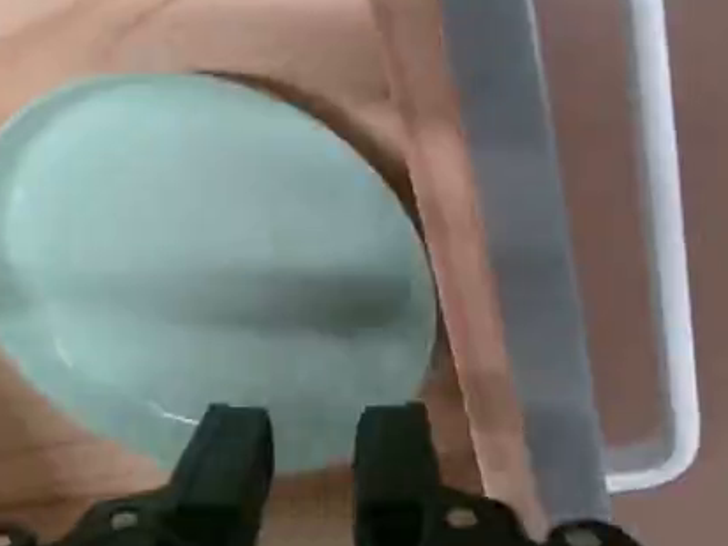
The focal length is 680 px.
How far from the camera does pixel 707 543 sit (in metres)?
0.568

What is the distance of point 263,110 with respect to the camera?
244 millimetres

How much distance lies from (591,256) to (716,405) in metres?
0.158

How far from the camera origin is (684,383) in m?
0.203

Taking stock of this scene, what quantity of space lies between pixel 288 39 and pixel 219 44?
0.025 metres

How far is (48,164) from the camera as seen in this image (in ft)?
0.862

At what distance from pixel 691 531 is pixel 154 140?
529 mm

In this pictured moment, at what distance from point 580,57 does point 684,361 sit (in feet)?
0.831

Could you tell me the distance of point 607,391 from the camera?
0.507m

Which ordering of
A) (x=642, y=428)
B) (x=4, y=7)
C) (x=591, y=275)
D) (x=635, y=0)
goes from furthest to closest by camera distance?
(x=642, y=428)
(x=591, y=275)
(x=4, y=7)
(x=635, y=0)

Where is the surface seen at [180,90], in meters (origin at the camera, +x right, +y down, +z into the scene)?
(-0.067, -0.066, 0.243)

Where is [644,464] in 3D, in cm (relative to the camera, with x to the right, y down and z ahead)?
(8.7, 5.9, 21.6)

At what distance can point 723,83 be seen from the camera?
1.300ft

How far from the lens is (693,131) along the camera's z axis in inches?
16.20

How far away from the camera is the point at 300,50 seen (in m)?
0.238

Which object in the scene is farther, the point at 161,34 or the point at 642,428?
the point at 642,428

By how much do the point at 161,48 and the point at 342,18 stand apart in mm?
67

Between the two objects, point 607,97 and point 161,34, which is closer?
point 161,34

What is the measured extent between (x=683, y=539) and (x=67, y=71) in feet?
1.866

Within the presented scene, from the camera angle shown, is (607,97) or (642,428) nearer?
(607,97)

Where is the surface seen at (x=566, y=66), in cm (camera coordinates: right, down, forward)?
(12.1, -12.4, 40.0)

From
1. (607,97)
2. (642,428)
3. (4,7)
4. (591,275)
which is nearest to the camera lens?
(4,7)

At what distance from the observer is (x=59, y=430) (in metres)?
0.327
